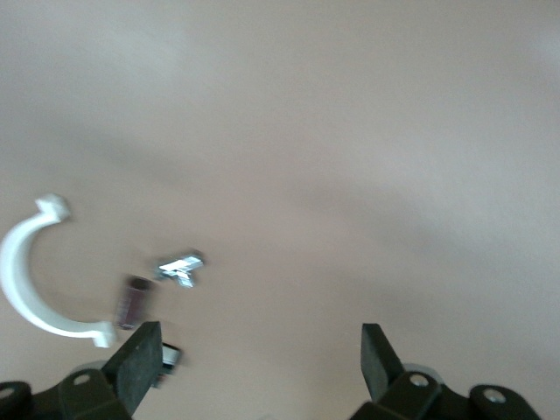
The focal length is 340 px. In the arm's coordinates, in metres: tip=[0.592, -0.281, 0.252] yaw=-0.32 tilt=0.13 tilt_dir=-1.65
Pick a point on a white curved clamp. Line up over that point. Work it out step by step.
White curved clamp: pixel (15, 274)
Where the gripper would land: (267, 220)
Gap right in the picture ≈ -0.310 m
Gap up in the picture ≈ -0.055 m
Picture right, in the arm's axes = (cos(yaw), sin(yaw)) = (cos(-0.32), sin(-0.32)) = (0.949, -0.315)
Picture up, in the arm's axes = (-sin(yaw), cos(yaw)) = (0.315, 0.949)
Move = gap right × picture right + gap up × picture up = -0.310 × (0.949, -0.315) + (-0.055) × (0.315, 0.949) = (-0.312, 0.045) m
Target = tip + move = (0.592, -0.281) + (-0.312, 0.045) = (0.280, -0.236) m
Length of the move = √((-0.312)² + 0.045²) = 0.315 m
Already lined up (within 0.02 m)? 0.315 ≥ 0.02, so no
